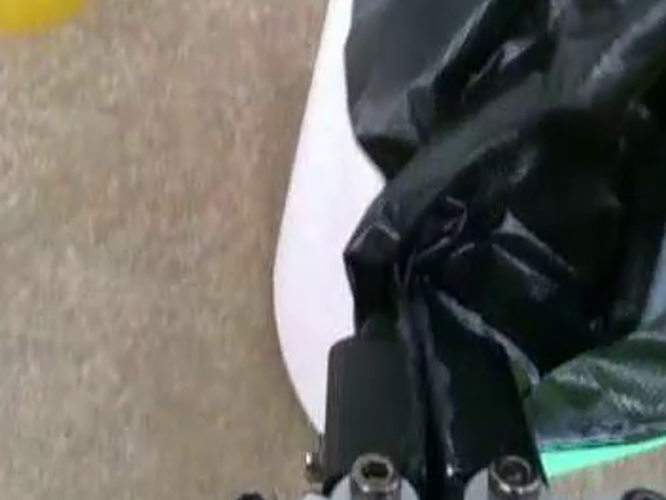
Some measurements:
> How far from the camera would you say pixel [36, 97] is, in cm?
40.6 cm.
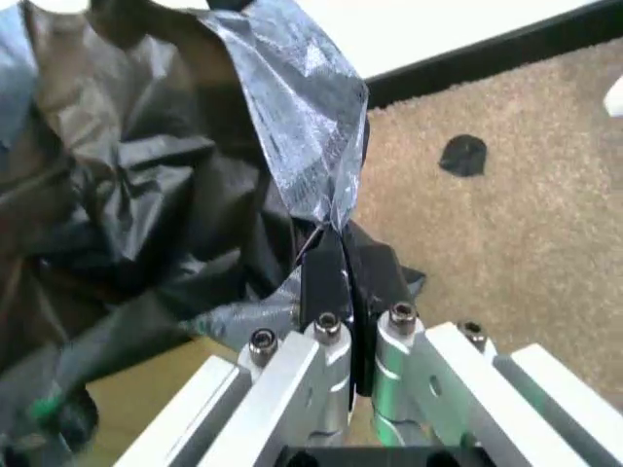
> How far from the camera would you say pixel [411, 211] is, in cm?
47.3 cm.
